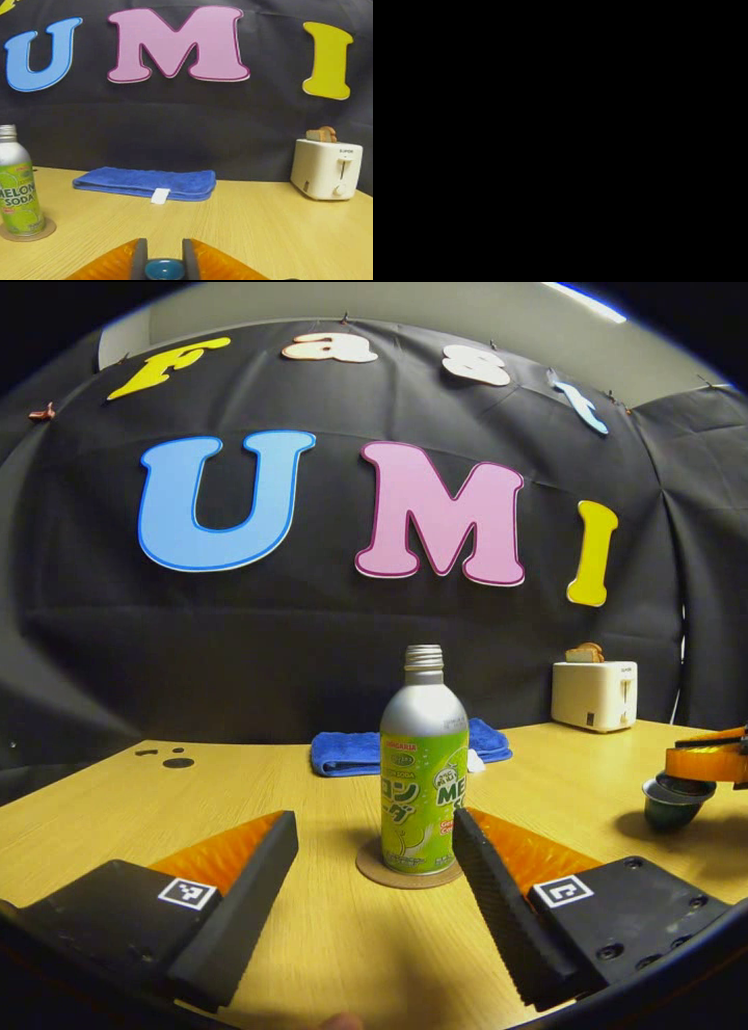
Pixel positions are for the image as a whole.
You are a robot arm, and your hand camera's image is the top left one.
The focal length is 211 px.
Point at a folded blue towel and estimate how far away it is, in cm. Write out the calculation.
Position in the image: (144, 182)
Edges: (72, 183), (214, 188)
Size in pixels = sqrt((214 - 72)**2 + (188 - 183)**2) = 142 px
Physical size ~ 34.4 cm
Distance = focal length * physical size / size in pixels = 211 * 34.4 / 142 = 51.1 cm
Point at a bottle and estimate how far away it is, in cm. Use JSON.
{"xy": [16, 188], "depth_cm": 21.9}
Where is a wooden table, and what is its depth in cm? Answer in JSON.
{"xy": [273, 243], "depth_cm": 24.8}
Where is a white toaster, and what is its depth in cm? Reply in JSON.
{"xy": [327, 167], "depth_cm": 33.8}
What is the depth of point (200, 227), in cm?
31.6
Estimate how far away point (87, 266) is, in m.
0.10
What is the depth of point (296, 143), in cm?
48.7
